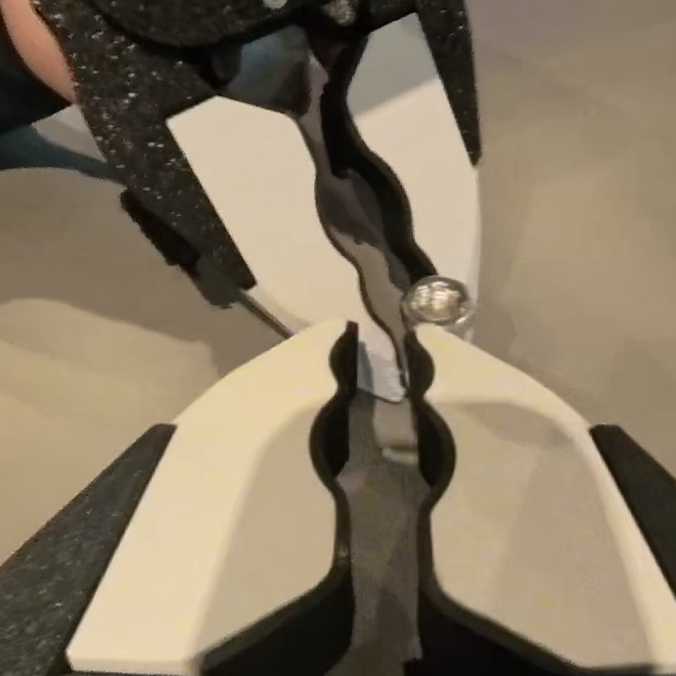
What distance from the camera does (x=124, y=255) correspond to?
0.724ft

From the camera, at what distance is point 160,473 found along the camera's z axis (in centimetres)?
8.7

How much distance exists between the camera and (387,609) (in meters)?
0.149

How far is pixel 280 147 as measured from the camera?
5.90 inches

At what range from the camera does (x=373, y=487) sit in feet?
0.551

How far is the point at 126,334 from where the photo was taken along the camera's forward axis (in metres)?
0.201

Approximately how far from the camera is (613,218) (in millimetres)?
222
